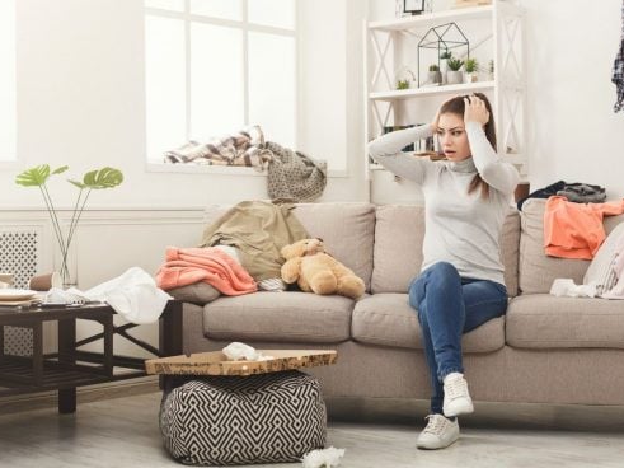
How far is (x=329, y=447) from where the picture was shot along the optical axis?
137 inches

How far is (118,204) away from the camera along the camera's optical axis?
4676mm

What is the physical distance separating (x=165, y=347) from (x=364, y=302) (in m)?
0.71

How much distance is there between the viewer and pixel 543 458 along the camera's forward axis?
3332mm

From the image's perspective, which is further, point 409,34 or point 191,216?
point 409,34

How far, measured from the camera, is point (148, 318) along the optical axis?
12.1 feet

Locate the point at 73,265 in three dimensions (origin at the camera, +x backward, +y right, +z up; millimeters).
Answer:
(-4465, -961, -125)

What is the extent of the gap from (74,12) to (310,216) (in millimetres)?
1273

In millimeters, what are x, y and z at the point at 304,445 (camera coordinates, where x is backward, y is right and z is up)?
(-3321, -23, -630)

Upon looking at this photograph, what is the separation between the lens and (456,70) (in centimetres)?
552

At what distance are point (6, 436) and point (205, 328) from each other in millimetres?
775

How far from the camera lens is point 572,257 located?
4.16 m

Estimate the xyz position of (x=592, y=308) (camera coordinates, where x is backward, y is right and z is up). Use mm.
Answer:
(-3625, 906, -240)

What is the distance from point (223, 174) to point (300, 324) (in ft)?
4.98

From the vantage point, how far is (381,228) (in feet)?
14.6

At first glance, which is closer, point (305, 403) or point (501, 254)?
point (305, 403)

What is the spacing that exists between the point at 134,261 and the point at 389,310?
139 cm

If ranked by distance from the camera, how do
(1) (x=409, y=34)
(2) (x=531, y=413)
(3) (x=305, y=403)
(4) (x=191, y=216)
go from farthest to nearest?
(1) (x=409, y=34)
(4) (x=191, y=216)
(2) (x=531, y=413)
(3) (x=305, y=403)

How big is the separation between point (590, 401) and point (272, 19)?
2890 mm

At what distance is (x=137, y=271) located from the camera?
3.86 metres

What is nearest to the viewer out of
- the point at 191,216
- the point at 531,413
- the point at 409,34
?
the point at 531,413

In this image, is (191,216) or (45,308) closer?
(45,308)

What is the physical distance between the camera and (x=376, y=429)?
12.5ft
